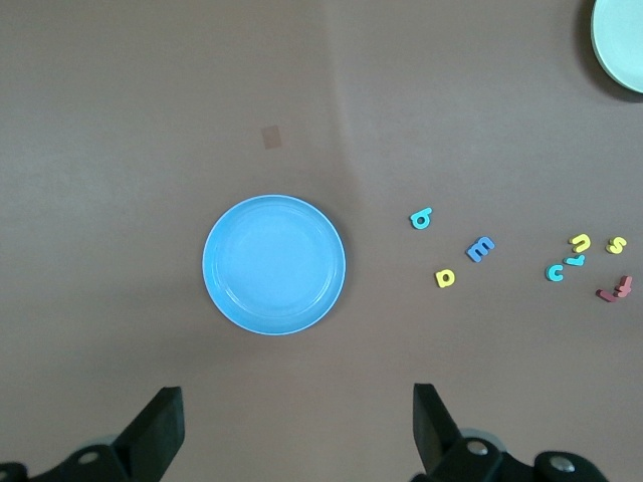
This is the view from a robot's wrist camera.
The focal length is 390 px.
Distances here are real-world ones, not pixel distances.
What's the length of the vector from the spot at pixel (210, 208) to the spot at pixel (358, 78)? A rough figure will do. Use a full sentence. Taking depth into account, the spot at pixel (210, 208) and the spot at pixel (358, 78) are 27 cm apart.
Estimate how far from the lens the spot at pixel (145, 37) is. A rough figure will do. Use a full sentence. The z-distance from the camera to the spot at pixel (145, 37) is 52 cm.
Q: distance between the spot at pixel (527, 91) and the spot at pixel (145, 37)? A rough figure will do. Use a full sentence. Measured in 3D, the distance from the spot at pixel (527, 91) to the spot at pixel (145, 37) is 53 cm.
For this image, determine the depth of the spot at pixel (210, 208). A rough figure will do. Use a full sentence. In camera coordinates, the spot at pixel (210, 208) has a depth of 55 cm.
